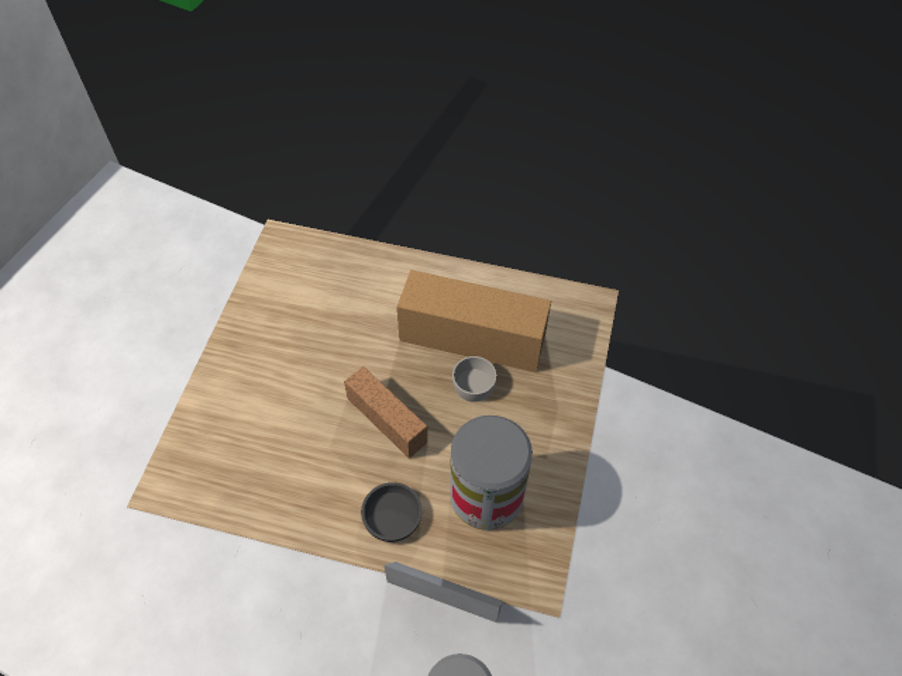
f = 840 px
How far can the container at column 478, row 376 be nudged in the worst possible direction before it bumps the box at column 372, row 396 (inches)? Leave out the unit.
2
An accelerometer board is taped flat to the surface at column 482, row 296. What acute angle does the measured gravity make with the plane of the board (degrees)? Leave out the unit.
90
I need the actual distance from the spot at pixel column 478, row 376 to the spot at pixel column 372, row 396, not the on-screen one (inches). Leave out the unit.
5
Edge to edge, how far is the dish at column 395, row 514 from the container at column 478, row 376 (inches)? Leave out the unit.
5
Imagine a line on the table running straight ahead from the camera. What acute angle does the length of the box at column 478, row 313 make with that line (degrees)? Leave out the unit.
76
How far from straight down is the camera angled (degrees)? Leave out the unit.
33
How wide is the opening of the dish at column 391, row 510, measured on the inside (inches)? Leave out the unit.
2
